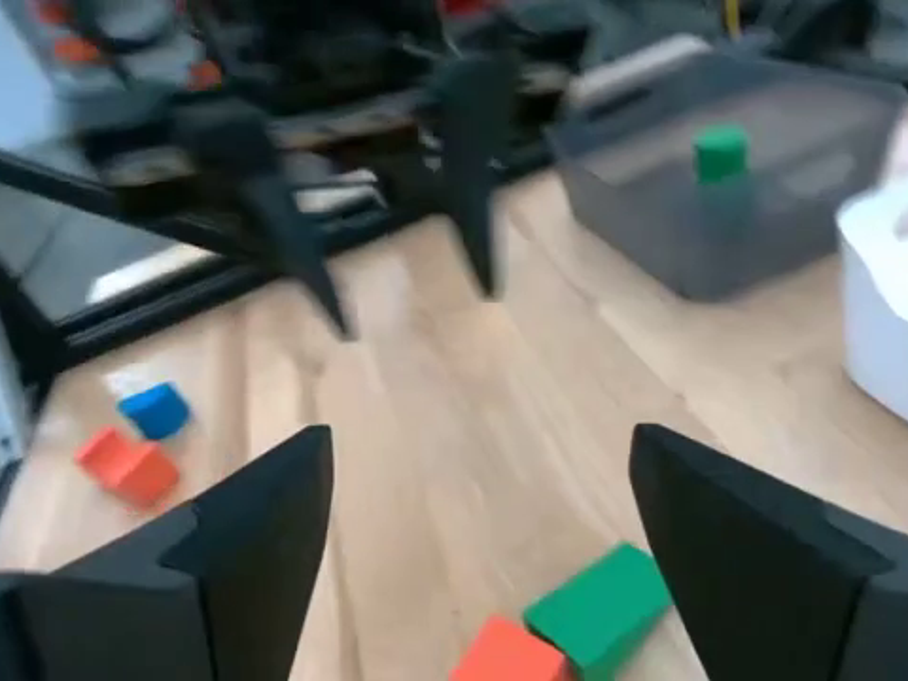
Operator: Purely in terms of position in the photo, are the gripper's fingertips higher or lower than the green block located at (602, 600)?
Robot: The gripper's fingertips are higher in the photo.
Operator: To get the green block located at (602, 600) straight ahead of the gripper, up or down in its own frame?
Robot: Move the gripper down.
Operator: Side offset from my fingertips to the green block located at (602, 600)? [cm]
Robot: Maybe 5.7 cm to the right.
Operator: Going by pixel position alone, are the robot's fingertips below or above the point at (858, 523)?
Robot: The robot's fingertips appear above the point at (858, 523) in the image.
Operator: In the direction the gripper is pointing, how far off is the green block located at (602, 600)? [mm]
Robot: 83 mm more.
